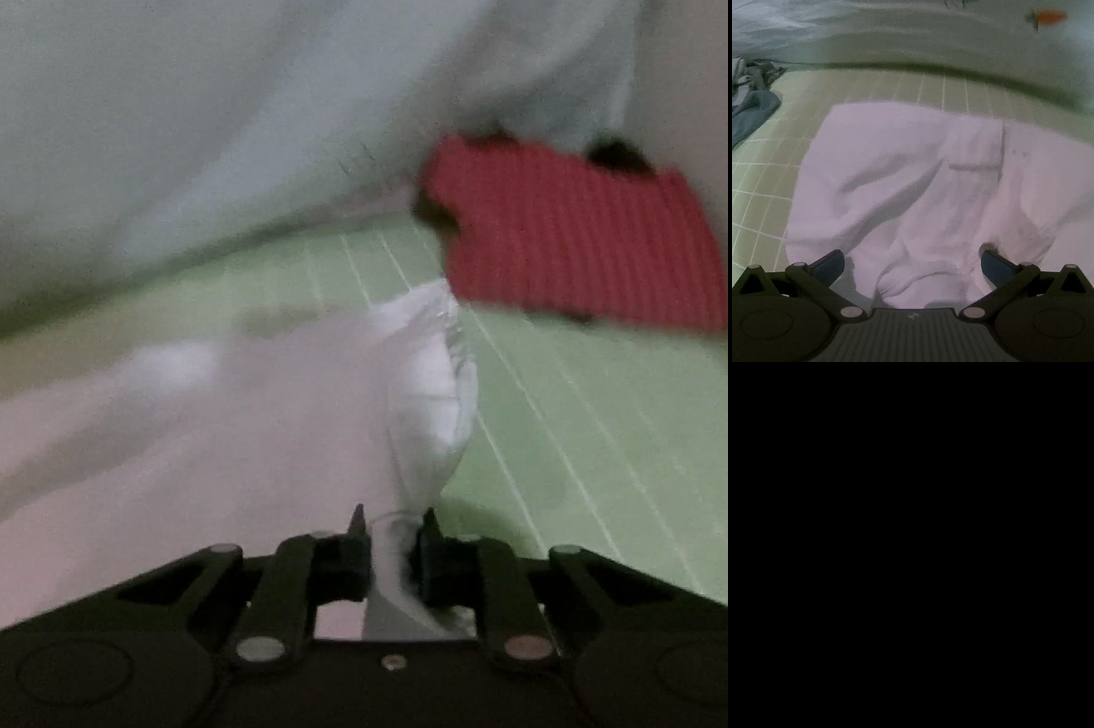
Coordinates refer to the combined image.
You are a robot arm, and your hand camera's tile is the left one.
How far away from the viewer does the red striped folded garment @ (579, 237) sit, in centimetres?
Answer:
35.0
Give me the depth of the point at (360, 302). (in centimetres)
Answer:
36.9
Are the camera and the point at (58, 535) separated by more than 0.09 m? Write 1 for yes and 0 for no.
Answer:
1
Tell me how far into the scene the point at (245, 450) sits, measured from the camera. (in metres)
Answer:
0.232
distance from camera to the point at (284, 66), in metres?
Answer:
0.306
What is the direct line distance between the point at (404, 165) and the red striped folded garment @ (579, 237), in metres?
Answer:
0.187
